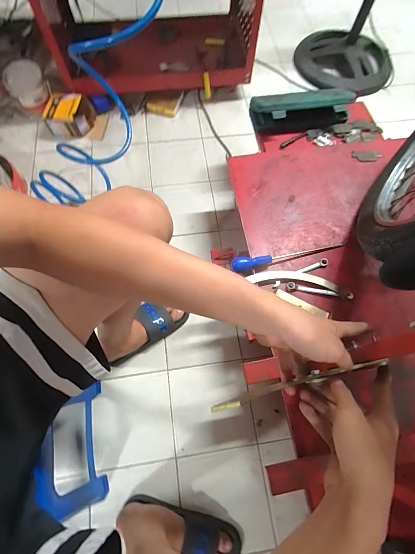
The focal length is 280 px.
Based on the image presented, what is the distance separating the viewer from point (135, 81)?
3.230ft

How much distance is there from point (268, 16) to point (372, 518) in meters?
1.596

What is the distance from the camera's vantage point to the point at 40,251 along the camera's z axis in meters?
0.245

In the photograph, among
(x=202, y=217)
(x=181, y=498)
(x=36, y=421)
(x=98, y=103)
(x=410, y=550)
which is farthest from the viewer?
(x=98, y=103)

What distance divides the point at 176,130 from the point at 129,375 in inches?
33.61

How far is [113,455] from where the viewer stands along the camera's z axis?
66.1 cm

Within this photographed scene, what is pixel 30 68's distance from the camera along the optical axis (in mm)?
921

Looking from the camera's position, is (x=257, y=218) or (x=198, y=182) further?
(x=198, y=182)

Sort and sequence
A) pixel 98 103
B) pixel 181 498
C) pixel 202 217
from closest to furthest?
pixel 181 498
pixel 202 217
pixel 98 103

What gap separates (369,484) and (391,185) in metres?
0.633

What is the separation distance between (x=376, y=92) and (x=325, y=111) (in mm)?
516

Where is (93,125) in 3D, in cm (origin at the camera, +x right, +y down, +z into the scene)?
(-41.7, -55.6, 102.2)

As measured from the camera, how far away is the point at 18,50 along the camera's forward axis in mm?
1137

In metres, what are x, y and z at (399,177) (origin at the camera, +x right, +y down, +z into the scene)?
(0.444, -0.231, 0.644)

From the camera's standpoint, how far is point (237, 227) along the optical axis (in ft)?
2.893

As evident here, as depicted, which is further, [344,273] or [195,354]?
[195,354]

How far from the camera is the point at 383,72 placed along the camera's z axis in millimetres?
1052

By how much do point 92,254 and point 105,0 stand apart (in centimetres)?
136.1

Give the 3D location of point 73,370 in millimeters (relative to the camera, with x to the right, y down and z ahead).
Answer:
(-197, 136, 408)

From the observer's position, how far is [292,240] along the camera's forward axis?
0.673m

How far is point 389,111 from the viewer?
105.3 centimetres

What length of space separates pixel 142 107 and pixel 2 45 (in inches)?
25.99

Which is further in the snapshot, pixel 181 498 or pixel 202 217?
pixel 202 217
